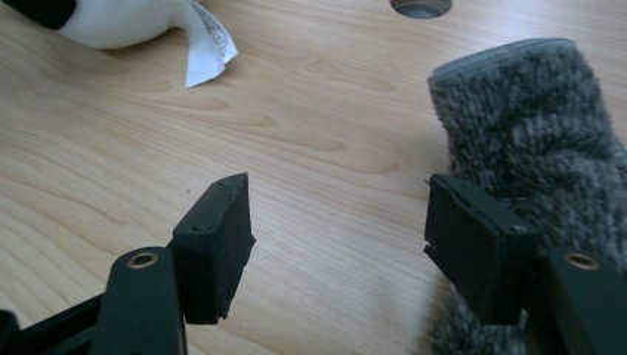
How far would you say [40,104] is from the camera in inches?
9.00

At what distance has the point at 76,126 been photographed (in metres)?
0.214

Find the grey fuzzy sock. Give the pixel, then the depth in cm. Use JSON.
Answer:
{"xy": [533, 139], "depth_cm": 12.6}

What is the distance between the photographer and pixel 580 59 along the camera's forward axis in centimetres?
12.1

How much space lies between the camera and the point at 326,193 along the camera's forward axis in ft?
0.573

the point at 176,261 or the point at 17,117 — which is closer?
the point at 176,261

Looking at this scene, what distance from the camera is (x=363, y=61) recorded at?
0.229m

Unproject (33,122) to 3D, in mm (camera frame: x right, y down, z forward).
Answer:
(-192, -38, 220)

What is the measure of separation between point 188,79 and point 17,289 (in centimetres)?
15.6

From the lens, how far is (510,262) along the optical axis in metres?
0.067

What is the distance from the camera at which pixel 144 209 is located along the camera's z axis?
177 millimetres

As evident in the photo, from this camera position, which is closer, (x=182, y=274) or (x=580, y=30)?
(x=182, y=274)

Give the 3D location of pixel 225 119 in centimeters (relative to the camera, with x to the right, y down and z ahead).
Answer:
(-5.7, -3.8, 20.8)

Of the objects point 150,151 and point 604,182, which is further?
point 150,151

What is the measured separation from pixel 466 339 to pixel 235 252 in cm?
8.7

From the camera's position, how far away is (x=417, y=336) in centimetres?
13.6

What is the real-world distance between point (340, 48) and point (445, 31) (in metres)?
0.080

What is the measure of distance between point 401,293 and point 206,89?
0.591ft
